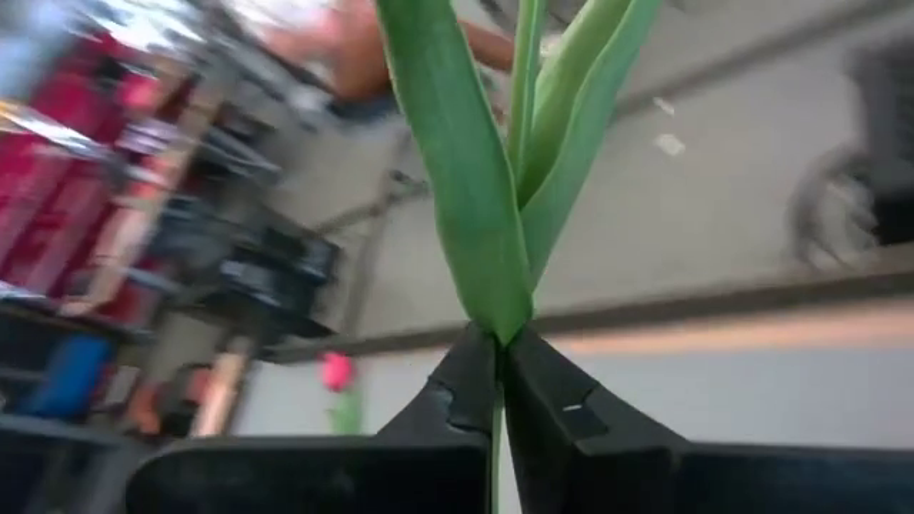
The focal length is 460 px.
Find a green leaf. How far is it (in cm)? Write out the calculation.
Location: (433, 69)
Edge pixels: (428, 176), (505, 152)
Apparent span = √((505 − 428)² + (176 − 152)²) = 81 px
True span ≈ 1.6 cm
Depth = focal length × true span ÷ apparent span = 460 × 1.6 ÷ 81 = 9.1 cm
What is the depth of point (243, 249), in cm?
213.4
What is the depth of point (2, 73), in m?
3.381
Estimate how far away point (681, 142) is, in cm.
141.0
